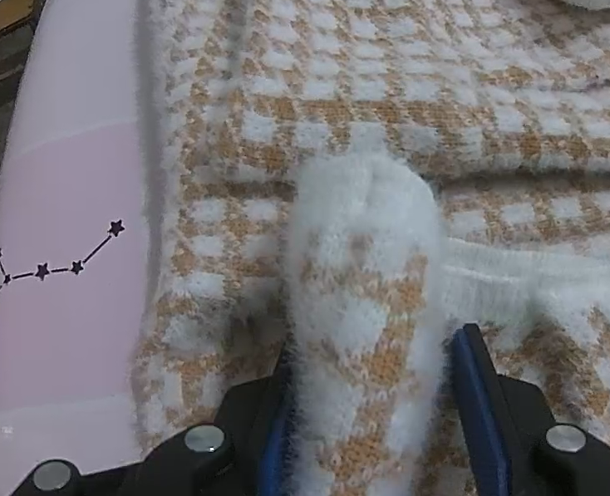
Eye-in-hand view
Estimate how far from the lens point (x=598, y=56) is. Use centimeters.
approximately 13.8 cm
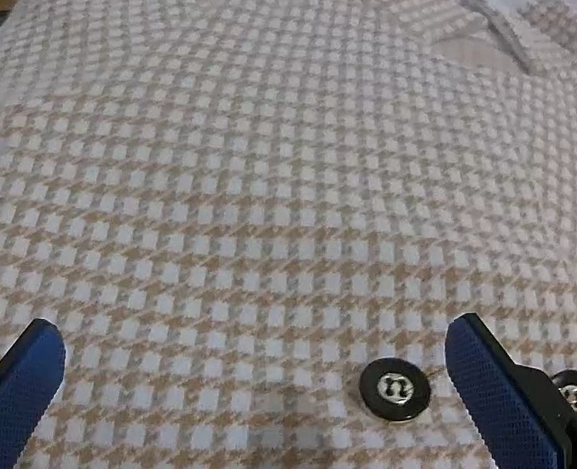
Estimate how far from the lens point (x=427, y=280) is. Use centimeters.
approximately 18.6 cm
